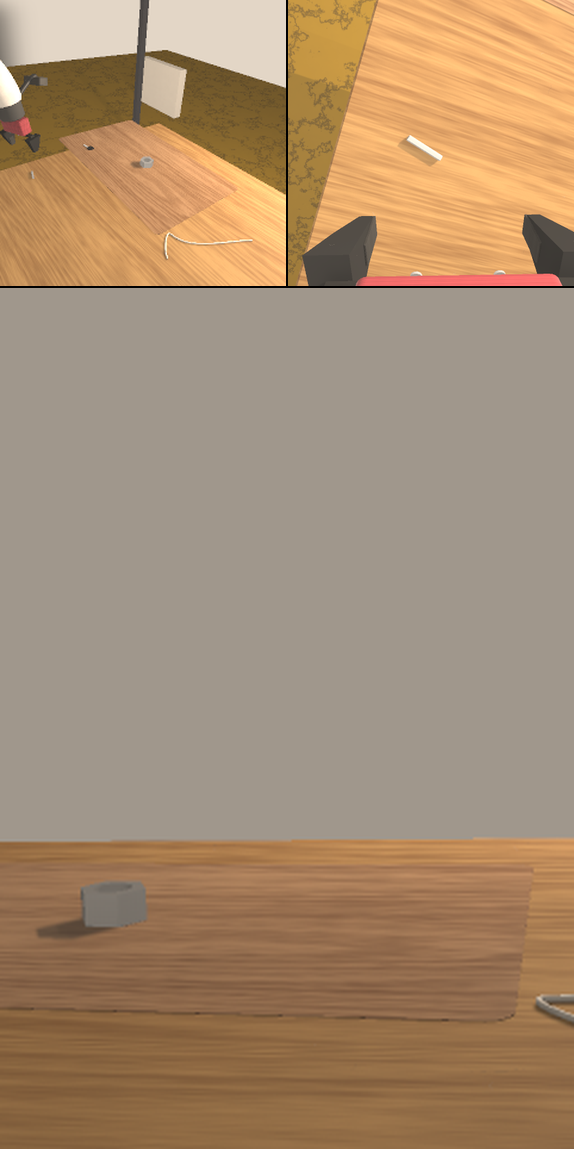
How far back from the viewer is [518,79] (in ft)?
0.868

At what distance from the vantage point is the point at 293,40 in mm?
1071

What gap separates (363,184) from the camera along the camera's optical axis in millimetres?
271

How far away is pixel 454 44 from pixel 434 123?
0.072 m

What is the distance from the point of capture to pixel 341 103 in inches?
44.69

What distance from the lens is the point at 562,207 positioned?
0.300m

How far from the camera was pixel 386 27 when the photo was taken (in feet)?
0.799

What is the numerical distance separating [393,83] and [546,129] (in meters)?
0.153

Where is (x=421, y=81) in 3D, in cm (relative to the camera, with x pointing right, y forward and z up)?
(-0.8, 25.6, 5.4)

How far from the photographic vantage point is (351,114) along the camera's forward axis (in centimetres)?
25.6

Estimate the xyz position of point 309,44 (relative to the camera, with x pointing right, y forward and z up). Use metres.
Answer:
(-0.444, 1.079, 0.359)

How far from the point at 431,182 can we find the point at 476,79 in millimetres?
106

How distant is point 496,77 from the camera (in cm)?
26.2

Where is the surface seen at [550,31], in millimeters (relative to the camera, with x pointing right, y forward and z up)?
(109, 258, 100)

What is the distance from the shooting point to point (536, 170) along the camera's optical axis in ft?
0.941
